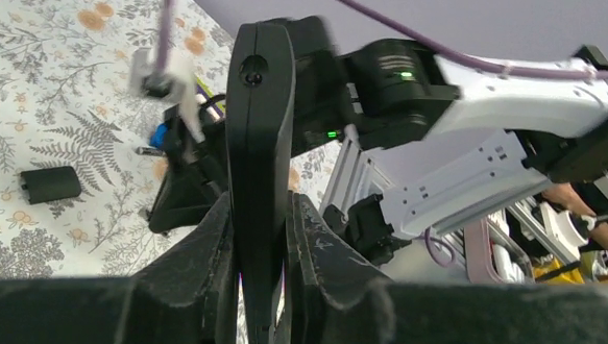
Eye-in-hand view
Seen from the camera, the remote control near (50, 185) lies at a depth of 471 millimetres.
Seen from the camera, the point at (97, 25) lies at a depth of 636 millimetres.
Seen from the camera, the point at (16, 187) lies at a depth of 451 millimetres.
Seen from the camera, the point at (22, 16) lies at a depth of 554 millimetres.
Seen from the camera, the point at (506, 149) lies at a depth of 533 millimetres.
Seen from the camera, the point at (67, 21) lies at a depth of 600 millimetres.
